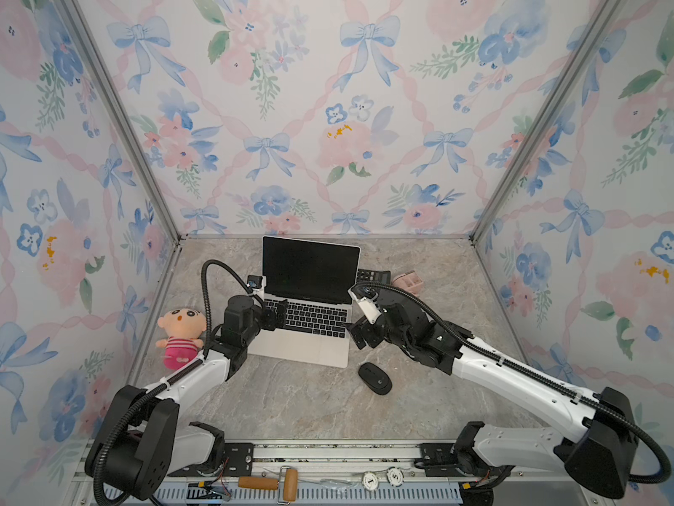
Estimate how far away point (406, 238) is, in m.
1.23
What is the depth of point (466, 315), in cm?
101.1
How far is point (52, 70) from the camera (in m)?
0.67
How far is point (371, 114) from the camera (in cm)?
90.9
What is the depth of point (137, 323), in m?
1.00
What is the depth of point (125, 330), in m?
0.94
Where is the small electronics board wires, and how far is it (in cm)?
(210, 488), 72.8 cm
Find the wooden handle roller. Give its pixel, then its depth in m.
(287, 478), 0.715 m
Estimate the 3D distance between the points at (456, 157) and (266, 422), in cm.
97.2
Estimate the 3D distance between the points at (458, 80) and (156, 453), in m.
1.05
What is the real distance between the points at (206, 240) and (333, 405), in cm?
76.4
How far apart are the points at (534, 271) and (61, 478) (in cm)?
134.0
